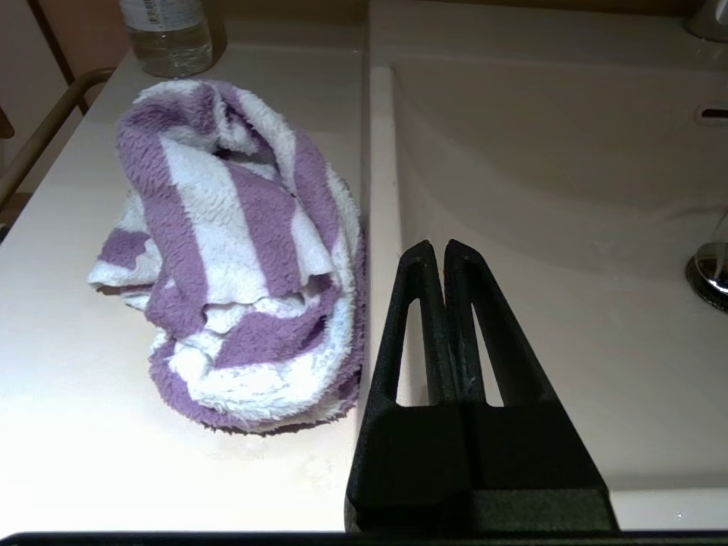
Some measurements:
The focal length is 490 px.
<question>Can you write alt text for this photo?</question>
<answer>A gripper points over the edge of a sink, with a crumpled striped towel and a clear bottle on the counter beside it.</answer>
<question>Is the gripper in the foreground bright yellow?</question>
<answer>No, it's black.</answer>
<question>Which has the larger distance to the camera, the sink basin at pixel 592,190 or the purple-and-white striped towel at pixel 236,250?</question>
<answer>the sink basin</answer>
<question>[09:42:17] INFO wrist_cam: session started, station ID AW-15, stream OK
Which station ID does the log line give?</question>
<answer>AW-15</answer>
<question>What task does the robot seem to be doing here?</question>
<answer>Possibly picking up or folding a towel.</answer>
